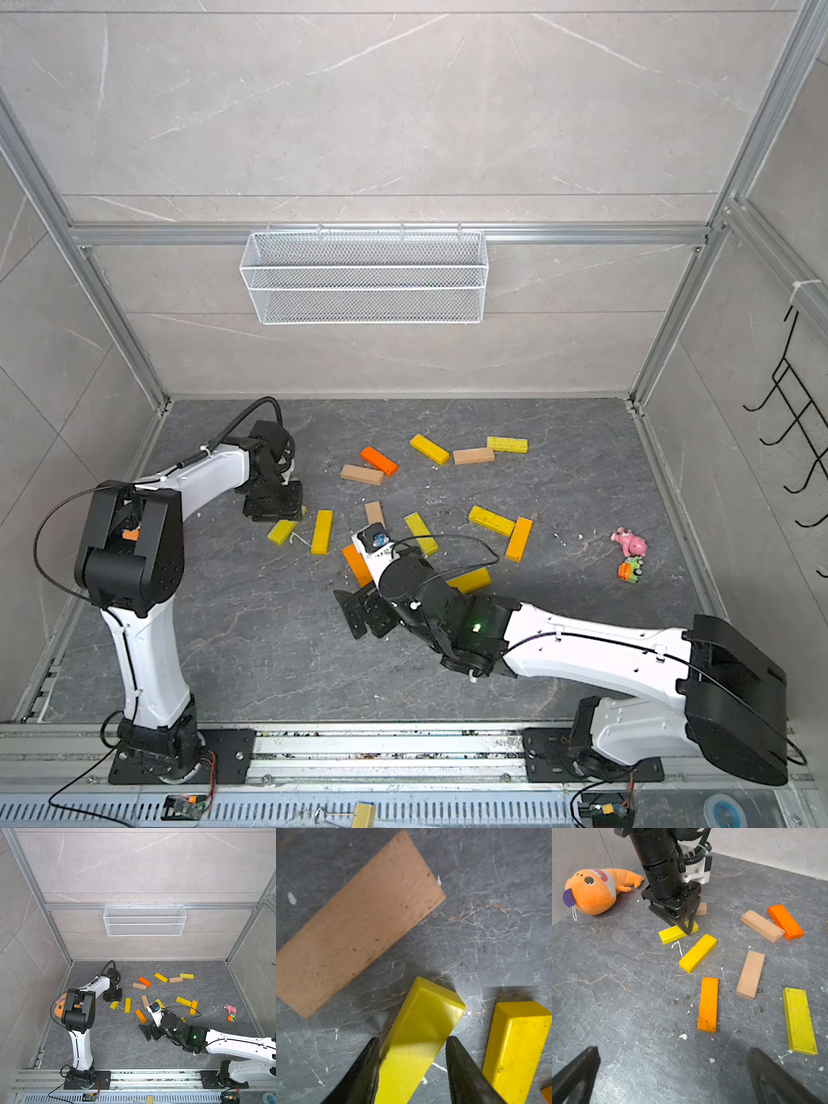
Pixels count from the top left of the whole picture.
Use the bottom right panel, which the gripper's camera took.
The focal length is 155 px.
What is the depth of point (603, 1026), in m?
0.278
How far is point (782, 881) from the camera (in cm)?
41.9
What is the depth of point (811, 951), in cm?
30.1
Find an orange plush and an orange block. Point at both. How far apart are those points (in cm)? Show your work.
Orange plush: pixel (591, 892), depth ≈ 37.9 cm
Orange block: pixel (709, 1004), depth ≈ 25.9 cm
Gap in the image plane ≈ 34.6 cm
Depth gap = 37.9 − 25.9 = 12.0 cm
Total distance = √(gap in the image plane² + depth gap²) = √(34.6² + 12.0²) = 36.6 cm
